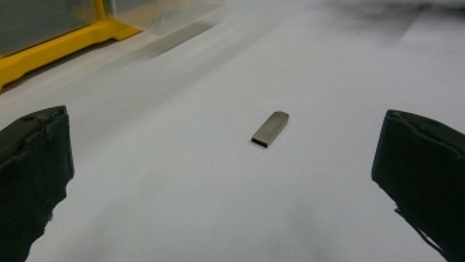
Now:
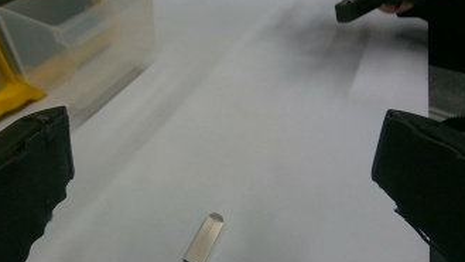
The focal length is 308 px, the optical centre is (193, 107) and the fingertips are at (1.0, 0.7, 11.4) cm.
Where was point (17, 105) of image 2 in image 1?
[103, 40]
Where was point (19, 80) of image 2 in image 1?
[108, 17]
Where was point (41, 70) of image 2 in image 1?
[131, 14]
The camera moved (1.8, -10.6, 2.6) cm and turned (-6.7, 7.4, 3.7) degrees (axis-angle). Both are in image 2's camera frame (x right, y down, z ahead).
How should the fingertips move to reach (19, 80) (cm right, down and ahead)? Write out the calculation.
Match in image 1: (108, 17)
Lens distortion: small
Corrected for the turn = (108, 17) rotated by (6.7, -7.4, -3.7) degrees = (51, -22)
Parallax in y = -22 - 80 = -102 px
Pixels from centre = -22 - 107 = -129 px
Depth = (focal length × move down - pixels from centre × move ahead) / parallax = (308 × (-10.6) - (-129) × 2.6) / (-102) = (-3264.8 - (-335.4)) / (-102) = -2929.4 / (-102) = 28.7 cm
Right of the camera ≈ -16.5 cm
Down from the camera ≈ -2.6 cm
Offset = (right, down, depth) - fingertips = (-16.5, -2.6, 28.7) - (1.0, 0.7, 11.4) = (-17.5, -3.3, 17.3) cm
Between the fingers? no
